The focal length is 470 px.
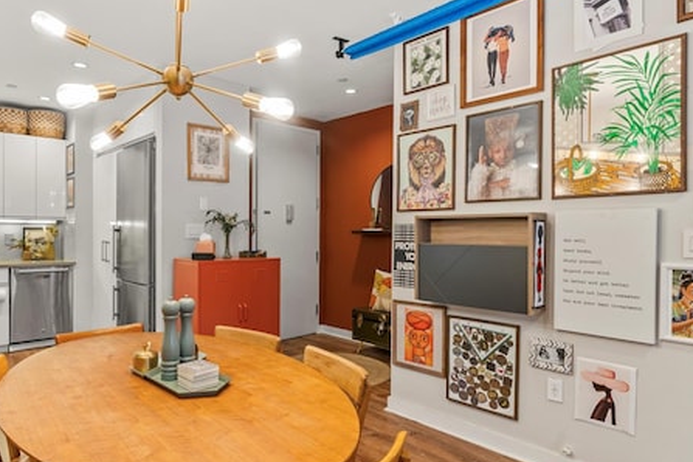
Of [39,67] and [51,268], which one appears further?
[51,268]

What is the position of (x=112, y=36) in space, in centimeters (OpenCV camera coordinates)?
(-170, -141, 326)

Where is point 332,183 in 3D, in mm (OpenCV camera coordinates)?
(-195, -570, 5733)

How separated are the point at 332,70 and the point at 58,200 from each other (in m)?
3.52

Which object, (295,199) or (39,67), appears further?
(295,199)

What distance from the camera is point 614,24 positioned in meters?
2.50

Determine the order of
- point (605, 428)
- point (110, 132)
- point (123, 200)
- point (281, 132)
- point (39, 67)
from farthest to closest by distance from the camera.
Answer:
1. point (281, 132)
2. point (123, 200)
3. point (39, 67)
4. point (605, 428)
5. point (110, 132)

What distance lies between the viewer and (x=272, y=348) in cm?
224

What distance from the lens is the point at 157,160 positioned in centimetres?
402

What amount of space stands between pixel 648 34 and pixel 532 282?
1.28 meters

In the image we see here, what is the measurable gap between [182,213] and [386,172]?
213 centimetres

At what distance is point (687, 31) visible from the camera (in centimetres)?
230

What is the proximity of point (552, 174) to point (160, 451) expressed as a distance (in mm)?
2383

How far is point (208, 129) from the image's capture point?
14.1 ft

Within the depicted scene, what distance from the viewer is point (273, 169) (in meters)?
5.28

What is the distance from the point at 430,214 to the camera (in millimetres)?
3204

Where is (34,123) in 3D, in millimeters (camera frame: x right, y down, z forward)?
(-3551, -1230, 4985)

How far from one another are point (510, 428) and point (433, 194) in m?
1.49

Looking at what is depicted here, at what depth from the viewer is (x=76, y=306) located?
4.98 meters

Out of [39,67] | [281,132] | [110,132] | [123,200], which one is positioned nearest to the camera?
[110,132]

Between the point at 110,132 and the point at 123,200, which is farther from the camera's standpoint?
the point at 123,200

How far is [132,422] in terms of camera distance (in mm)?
1280

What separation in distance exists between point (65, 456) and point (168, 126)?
341 cm
